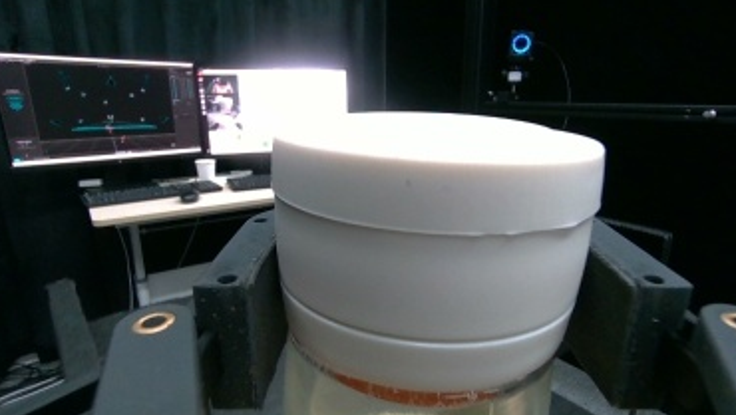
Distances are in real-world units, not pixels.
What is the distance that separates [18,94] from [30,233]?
558 mm

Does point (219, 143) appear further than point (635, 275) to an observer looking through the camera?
Yes

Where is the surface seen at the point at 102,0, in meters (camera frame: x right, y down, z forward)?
(-0.917, -0.715, 1.510)

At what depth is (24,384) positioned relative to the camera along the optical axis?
5.349 ft

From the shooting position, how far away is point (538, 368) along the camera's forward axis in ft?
0.232

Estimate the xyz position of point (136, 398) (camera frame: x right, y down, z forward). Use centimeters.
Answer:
(-2.8, 2.3, 5.3)

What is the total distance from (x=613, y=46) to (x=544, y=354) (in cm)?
132.6

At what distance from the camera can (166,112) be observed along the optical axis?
5.222 feet

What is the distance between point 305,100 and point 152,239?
0.832 m

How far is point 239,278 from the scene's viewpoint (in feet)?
0.235

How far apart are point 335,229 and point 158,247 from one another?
1.835 meters

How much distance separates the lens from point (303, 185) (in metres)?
0.063

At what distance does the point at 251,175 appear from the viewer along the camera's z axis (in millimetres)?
1820

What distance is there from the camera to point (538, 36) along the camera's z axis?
4.352 ft

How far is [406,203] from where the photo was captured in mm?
56

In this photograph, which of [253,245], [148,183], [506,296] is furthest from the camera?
[148,183]

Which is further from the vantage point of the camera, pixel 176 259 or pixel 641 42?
pixel 176 259

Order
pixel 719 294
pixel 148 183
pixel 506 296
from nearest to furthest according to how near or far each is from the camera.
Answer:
pixel 506 296
pixel 719 294
pixel 148 183

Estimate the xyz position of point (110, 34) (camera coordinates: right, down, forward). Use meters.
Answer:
(-0.911, -0.612, 1.545)

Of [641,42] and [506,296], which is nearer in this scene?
[506,296]

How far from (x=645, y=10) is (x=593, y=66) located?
0.174 meters

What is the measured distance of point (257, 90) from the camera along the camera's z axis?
5.760 feet

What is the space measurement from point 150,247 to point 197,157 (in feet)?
1.287
